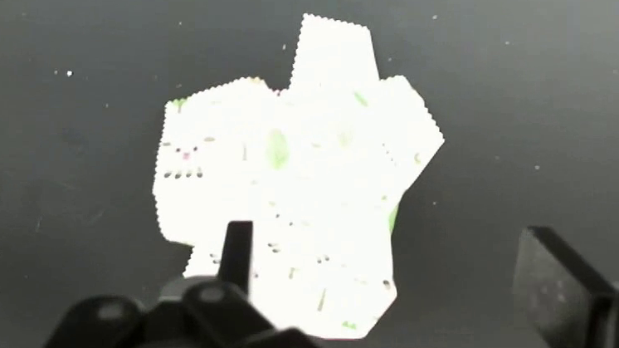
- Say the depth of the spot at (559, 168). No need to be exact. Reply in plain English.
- It's about 30 cm away.
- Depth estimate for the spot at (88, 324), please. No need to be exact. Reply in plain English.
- It's roughly 10 cm from the lens.
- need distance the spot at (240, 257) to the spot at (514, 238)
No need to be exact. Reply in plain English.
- Somewhere around 21 cm.
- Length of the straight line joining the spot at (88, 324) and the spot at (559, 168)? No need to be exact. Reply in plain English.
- Somewhere around 26 cm.
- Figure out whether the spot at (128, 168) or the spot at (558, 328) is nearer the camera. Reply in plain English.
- The closer one is the spot at (558, 328).
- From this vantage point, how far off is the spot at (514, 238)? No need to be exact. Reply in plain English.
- The spot at (514, 238) sits about 31 cm away.
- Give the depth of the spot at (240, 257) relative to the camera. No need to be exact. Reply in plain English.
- It's roughly 14 cm from the lens.
